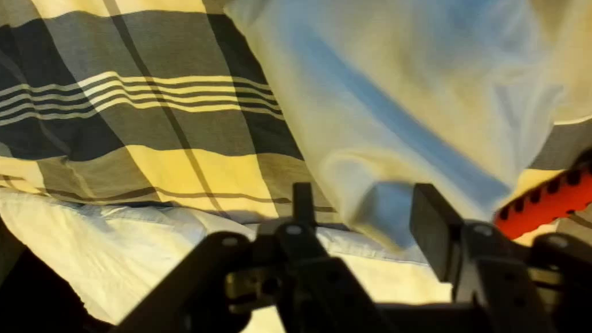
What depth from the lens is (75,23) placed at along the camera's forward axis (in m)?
0.348

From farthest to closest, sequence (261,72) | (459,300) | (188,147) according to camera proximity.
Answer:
(188,147) > (261,72) > (459,300)

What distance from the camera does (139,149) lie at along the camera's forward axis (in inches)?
18.72

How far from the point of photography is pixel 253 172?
46.0cm

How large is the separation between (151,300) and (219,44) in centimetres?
27.4

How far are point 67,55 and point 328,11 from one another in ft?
0.943

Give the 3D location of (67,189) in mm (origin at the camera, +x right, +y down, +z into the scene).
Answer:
(-303, 30, 549)

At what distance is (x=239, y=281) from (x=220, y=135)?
32.3 cm

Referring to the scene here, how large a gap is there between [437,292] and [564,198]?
6.11 inches

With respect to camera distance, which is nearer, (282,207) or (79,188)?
(282,207)

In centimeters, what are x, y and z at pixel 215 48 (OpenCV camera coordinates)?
(-6.5, -9.6, 34.0)

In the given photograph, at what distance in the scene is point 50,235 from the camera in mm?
617

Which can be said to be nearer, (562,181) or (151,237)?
(562,181)

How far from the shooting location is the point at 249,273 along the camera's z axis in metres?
0.115

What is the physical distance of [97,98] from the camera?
0.413 m

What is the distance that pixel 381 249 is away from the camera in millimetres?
466

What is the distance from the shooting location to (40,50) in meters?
0.375

